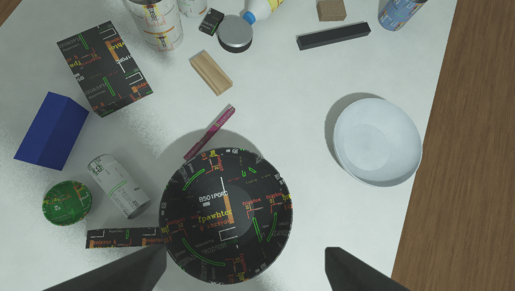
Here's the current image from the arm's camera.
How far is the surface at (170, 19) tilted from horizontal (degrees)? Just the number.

89

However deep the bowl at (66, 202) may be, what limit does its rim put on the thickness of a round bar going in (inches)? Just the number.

3.2

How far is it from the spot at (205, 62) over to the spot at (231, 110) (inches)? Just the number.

5.3

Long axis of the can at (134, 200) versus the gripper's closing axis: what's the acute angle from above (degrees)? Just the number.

46

